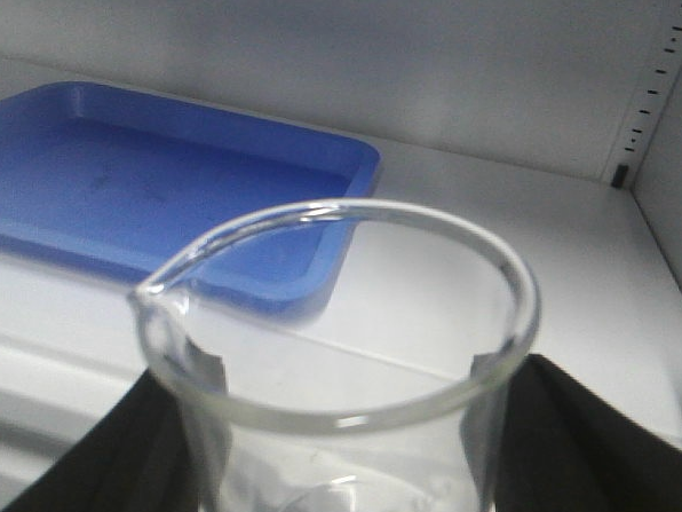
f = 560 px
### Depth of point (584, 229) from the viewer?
About 50.2 centimeters from the camera.

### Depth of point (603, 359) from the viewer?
About 35.3 centimeters from the camera.

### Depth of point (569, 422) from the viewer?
About 8.5 centimeters from the camera.

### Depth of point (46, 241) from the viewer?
About 33.4 centimeters from the camera.

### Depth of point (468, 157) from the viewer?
About 61.6 centimeters from the camera.

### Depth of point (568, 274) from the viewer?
About 43.3 centimeters from the camera.

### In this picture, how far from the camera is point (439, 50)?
Looks like 57.7 centimeters.

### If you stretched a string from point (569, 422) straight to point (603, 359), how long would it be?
Somewhere around 29.9 centimeters.

